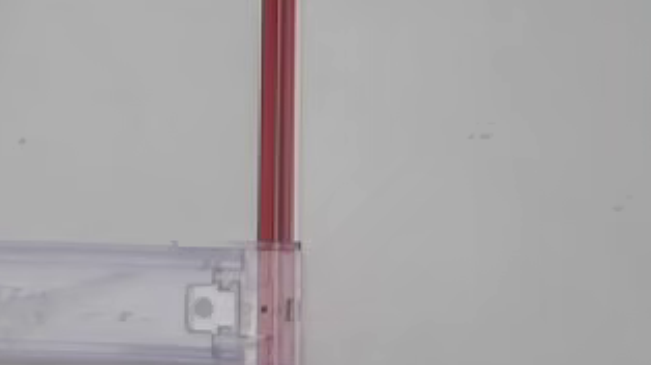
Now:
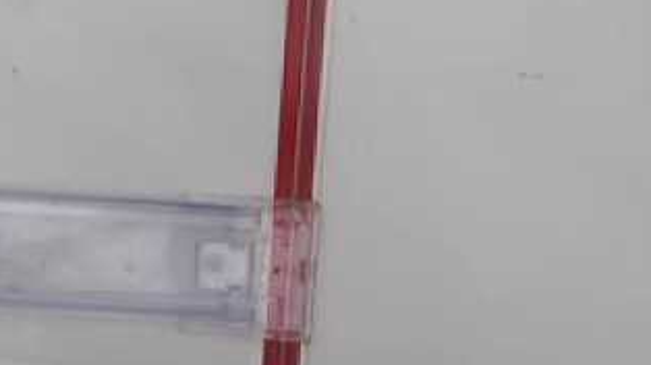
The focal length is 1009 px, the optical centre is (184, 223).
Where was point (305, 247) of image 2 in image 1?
[290, 285]
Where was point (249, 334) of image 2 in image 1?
out of view
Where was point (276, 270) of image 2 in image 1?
[263, 309]
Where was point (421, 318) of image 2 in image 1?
[405, 359]
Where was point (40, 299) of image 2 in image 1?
[33, 353]
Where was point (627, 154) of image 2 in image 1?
[572, 195]
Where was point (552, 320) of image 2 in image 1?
[532, 357]
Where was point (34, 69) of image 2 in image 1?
[37, 139]
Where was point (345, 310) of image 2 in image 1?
[330, 353]
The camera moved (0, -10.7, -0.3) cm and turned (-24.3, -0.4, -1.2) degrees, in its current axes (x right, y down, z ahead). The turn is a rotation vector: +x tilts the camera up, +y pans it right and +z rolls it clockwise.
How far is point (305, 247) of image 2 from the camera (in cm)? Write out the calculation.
Match in image 1: (290, 285)
Lens distortion: small
Without the rotation = (290, 285) rotated by (24.3, 0.4, 1.2) degrees = (308, -158)
Shift in y = -158 - 247 = -405 px
Pixels from centre = -158 - 223 = -381 px
Depth = (focal length * move down - pixels from centre * move ahead) / shift = (1009 * (-10.7) - (-381) * (-0.3)) / (-405) = (-10796.3 - 114.3) / (-405) = -10910.6 / (-405) = 26.9 cm
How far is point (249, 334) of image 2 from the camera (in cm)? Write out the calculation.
Match in image 1: out of view, so can't triangulate
Estimated depth ≈ 28.0 cm
